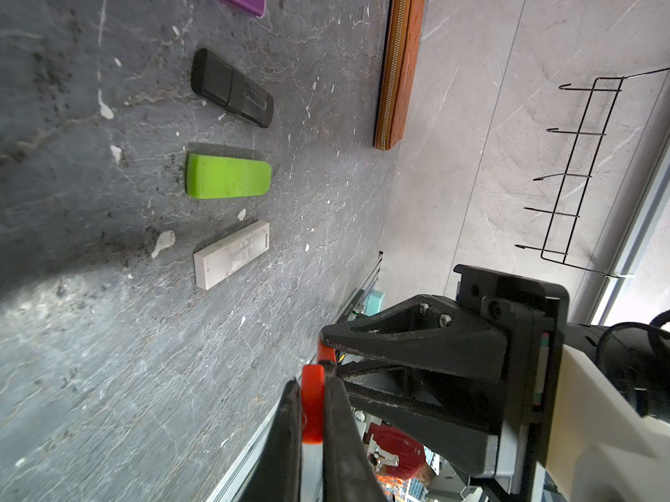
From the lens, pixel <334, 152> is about 10.9 in away.
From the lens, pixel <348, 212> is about 14.8 in away.
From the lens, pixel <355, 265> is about 19.4 in away.
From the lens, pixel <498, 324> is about 5.2 in away.
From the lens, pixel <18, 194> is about 2.7 in away.
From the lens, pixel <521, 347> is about 4.9 in away.
